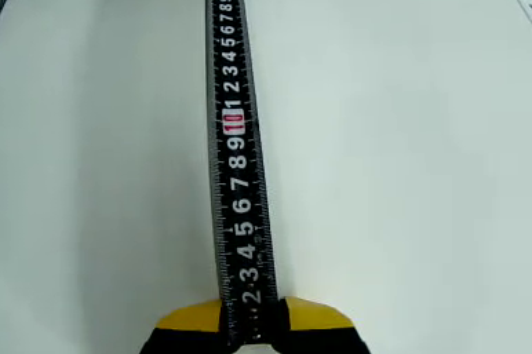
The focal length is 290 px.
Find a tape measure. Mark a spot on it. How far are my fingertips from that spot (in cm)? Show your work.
Where the fingertips would meet: pixel (266, 296), depth ≈ 12.5 cm
Tape measure: pixel (243, 236), depth ≈ 11.9 cm
Ahead = object depth - fingertip depth = 11.9 - 12.5 = -0.6 cm
Right of the fingertips ≈ -1.0 cm
Down from the fingertips ≈ -3.1 cm
Straight-line distance = √(ahead² + right² + down²) = √((-0.6)² + (-1.0)² + (-3.1)²) = 3.3 cm
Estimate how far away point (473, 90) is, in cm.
15.1
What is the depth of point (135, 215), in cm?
13.7
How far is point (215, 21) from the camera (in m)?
0.155
